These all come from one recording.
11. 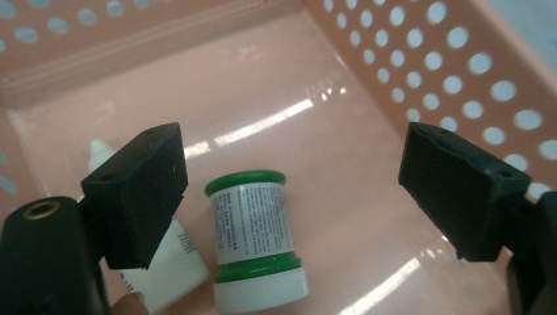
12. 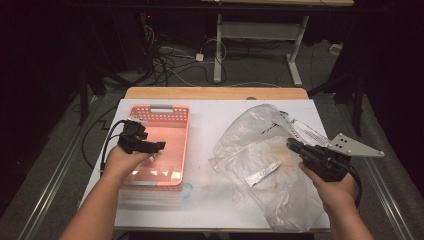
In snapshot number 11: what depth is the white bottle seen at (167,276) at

11.2 centimeters

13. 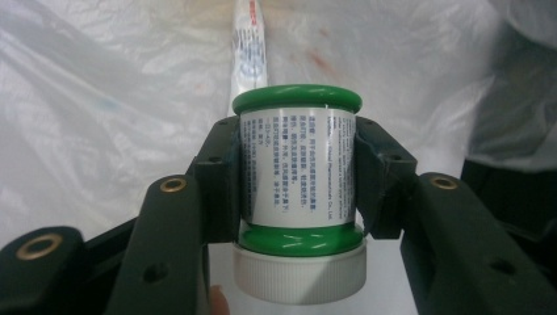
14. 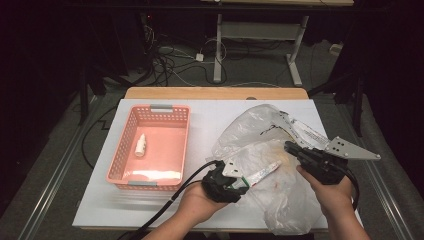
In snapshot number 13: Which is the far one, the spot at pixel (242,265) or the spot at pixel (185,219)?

the spot at pixel (242,265)

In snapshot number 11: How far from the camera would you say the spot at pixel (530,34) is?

23.2 centimeters

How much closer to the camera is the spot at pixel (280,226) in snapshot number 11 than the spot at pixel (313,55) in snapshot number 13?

10.0 centimeters

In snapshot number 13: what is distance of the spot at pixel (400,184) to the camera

7.9 centimeters

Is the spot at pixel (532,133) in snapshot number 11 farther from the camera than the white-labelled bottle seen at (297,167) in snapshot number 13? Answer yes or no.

yes

